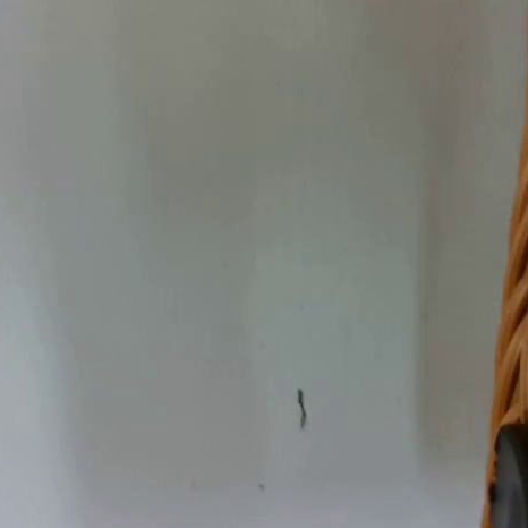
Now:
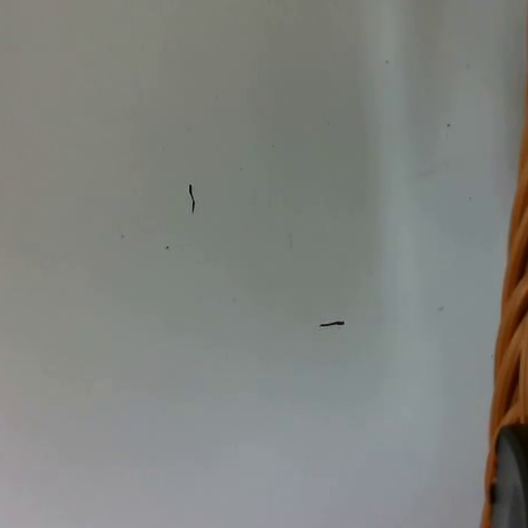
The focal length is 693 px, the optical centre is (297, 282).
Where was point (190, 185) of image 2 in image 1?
[299, 386]
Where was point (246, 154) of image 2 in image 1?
[386, 324]
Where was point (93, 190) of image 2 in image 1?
[142, 423]
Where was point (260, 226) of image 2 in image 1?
[401, 428]
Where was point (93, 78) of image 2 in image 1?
[140, 237]
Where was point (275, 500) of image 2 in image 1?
out of view
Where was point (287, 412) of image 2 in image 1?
out of view
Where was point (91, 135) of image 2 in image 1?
[137, 334]
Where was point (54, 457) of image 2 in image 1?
out of view
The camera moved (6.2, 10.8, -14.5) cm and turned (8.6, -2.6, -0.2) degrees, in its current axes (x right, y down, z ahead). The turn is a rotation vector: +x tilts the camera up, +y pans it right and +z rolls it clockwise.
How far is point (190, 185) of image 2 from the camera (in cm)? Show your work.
Same point in image 1: (299, 386)
Lens distortion: small
Corrected for the turn = (299, 386) rotated by (-8.6, 2.6, 0.2) degrees = (331, 496)
Disparity in y = 496 − 185 = 311 px
Pixels from centre = 496 − 282 = 214 px
Depth = (focal length × move down − pixels from centre × move ahead) ÷ disparity = (693 × 10.8 − 214 × (-14.5)) ÷ 311 = (7484.4 − (-3103)) ÷ 311 = 10587.4 ÷ 311 = 34.0 cm
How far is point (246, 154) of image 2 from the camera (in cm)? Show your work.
Same point in image 1: (386, 324)
Lens distortion: small
Corrected for the turn = (386, 324) rotated by (-8.6, 2.6, 0.2) degrees = (420, 431)
Disparity in y = 431 − 154 = 277 px
Pixels from centre = 431 − 282 = 149 px
Depth = (focal length × move down − pixels from centre × move ahead) ÷ disparity = (693 × 10.8 − 149 × (-14.5)) ÷ 277 = (7484.4 − (-2160.5)) ÷ 277 = 9644.9 ÷ 277 = 34.8 cm
